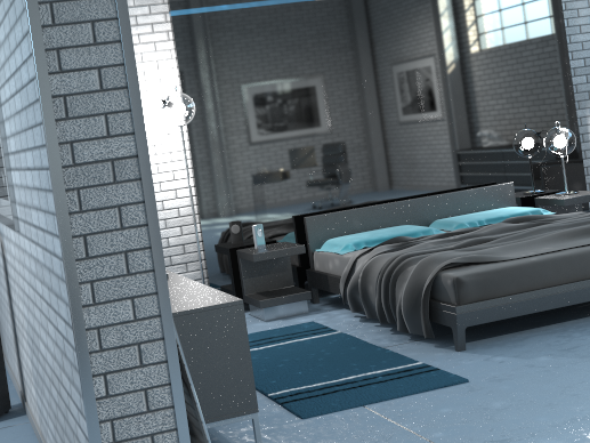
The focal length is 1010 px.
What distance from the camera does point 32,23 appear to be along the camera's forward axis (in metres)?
2.97

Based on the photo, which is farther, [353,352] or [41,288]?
[353,352]

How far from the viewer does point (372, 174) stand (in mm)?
8179

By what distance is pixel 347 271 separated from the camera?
7.07 meters

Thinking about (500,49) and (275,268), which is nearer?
(275,268)

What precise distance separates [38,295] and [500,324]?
10.8 ft

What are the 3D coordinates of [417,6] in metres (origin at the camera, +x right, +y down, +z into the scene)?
(0.99, -1.75, 8.25)

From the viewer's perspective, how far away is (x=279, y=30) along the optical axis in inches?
309

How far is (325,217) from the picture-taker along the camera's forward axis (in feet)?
25.9

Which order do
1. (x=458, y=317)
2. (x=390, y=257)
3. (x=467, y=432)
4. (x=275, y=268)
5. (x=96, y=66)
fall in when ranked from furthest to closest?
(x=275, y=268) → (x=390, y=257) → (x=458, y=317) → (x=467, y=432) → (x=96, y=66)

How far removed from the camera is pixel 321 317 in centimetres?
729

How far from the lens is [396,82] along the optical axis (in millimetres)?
8213

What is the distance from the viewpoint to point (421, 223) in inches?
322

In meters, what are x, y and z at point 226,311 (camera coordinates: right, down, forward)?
(-0.29, 0.38, 4.36)

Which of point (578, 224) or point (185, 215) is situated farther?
point (185, 215)

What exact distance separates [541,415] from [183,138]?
3.55 metres

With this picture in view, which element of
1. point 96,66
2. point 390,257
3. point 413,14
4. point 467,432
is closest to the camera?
point 96,66

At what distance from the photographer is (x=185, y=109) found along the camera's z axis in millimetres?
7117

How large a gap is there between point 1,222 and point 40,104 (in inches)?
89.1

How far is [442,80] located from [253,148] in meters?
1.71

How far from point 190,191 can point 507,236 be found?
221cm

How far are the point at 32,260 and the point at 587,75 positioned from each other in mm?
6302

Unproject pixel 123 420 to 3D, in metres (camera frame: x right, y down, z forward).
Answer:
(-0.53, 0.61, 3.13)
